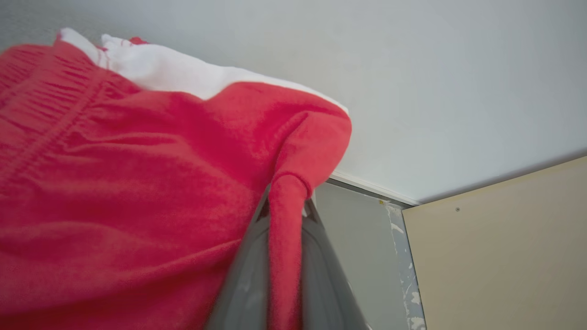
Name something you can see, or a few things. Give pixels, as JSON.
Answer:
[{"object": "red garment", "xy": [138, 183]}, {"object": "beige panel", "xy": [504, 256]}, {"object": "pale wall", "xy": [458, 69]}]

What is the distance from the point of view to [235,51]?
0.35 metres
